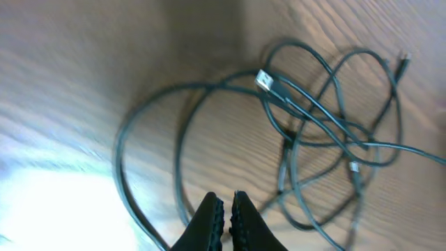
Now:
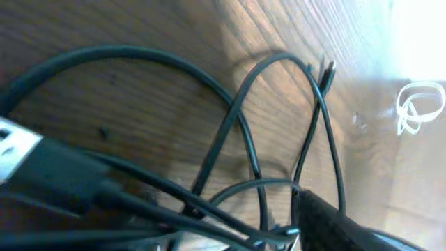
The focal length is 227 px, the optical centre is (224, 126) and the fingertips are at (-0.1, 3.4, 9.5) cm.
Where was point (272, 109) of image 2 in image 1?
[355, 86]
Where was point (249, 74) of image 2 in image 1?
[339, 61]
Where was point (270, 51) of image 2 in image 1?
[352, 48]
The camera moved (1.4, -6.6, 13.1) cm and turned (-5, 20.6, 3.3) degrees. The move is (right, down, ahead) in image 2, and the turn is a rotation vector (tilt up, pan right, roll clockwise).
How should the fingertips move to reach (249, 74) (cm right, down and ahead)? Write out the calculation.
Match in image 1: (339, 61)
Lens distortion: small
Corrected for the turn = (339, 61) rotated by (5, -20.6, -3.3) degrees = (247, 43)
Parallax in y = 43 − 74 = -31 px
Pixels from centre = 43 − 126 = -83 px
Depth = (focal length × move down − pixels from centre × move ahead) ÷ parallax = (227 × (-6.6) − (-83) × 13.1) ÷ (-31) = (-1498.2 − (-1087.3)) ÷ (-31) = -410.9 ÷ (-31) = 13.3 cm
Right of the camera = (x − centre x) × depth ÷ focal length = (249 − 224) × 13.3 ÷ 227 = 1.5 cm
Down from the camera = (y − centre y) × depth ÷ focal length = (74 − 126) × 13.3 ÷ 227 = -3.0 cm
Offset = (right, down, depth) − fingertips = (1.5, -3.0, 13.3) − (-0.1, 3.4, 9.5) = (1.6, -6.4, 3.8) cm
Between the fingers? no
